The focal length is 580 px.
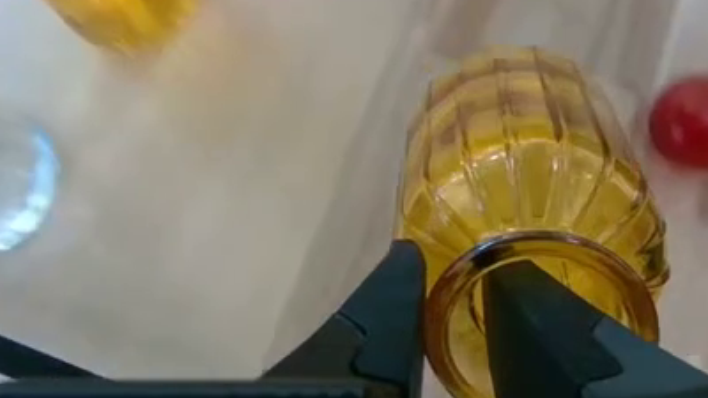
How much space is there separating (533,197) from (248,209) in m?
0.174

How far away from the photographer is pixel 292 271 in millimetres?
247

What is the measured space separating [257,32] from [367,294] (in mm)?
214

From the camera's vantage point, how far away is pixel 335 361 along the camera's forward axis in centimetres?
6.4

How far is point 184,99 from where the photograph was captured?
26.4cm

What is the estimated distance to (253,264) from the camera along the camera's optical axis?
0.248m

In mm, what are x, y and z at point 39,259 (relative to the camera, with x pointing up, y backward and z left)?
(-25, -250, 129)

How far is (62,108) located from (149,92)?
3.8 cm

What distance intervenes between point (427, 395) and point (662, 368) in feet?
1.098

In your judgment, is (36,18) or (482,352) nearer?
(482,352)

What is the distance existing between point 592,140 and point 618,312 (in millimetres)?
32

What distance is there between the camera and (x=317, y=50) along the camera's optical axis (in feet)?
0.877

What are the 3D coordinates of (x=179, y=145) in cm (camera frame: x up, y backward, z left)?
(2.4, -25.9, 7.6)

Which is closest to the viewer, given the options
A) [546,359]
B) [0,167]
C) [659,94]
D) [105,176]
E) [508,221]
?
[546,359]

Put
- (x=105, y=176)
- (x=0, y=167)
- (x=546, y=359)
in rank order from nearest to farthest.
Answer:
1. (x=546, y=359)
2. (x=0, y=167)
3. (x=105, y=176)

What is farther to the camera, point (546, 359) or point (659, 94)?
point (659, 94)

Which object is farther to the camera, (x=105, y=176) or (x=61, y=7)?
(x=105, y=176)

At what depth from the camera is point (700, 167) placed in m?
0.376

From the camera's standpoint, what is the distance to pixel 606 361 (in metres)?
0.062

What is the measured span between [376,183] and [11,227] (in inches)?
8.86

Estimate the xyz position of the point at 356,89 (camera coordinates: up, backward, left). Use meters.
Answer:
(0.051, -0.263, -0.002)

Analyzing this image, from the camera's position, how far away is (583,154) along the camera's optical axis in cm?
10.0

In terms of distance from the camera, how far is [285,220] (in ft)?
0.826
